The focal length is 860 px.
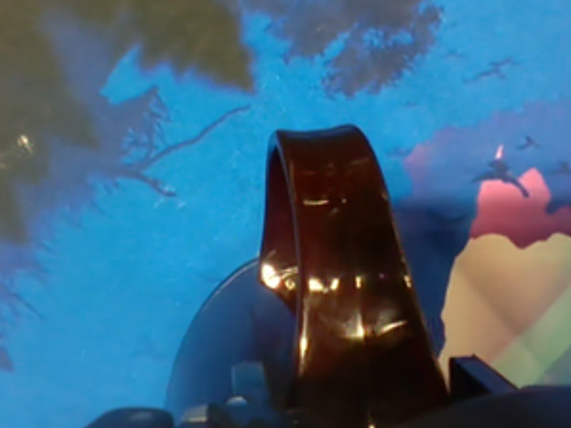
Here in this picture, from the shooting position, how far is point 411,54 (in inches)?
13.68

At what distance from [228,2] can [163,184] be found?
0.076 meters

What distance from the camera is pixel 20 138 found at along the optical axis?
1.089 feet

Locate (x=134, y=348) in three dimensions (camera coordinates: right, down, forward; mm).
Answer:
(-60, 54, 342)

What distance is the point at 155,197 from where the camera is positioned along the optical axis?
33.9 centimetres

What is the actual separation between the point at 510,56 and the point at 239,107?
0.111 m

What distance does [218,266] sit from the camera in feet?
1.127

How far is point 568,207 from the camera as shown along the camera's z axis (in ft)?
1.175

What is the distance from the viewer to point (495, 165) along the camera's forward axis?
0.354 metres

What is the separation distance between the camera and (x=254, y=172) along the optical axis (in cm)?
34.3

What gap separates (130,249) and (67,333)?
0.136 ft

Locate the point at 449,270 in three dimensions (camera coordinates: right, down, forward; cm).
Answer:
(6.5, 2.2, 35.3)

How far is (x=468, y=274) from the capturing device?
0.354 metres

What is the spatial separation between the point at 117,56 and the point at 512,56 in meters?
0.158

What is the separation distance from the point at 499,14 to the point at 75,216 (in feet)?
0.615

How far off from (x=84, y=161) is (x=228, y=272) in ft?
0.236

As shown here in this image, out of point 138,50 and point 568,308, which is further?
point 568,308

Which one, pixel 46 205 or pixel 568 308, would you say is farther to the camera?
pixel 568 308

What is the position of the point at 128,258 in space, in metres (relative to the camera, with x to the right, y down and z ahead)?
(-0.062, 0.018, 0.340)

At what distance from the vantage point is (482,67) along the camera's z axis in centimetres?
35.1
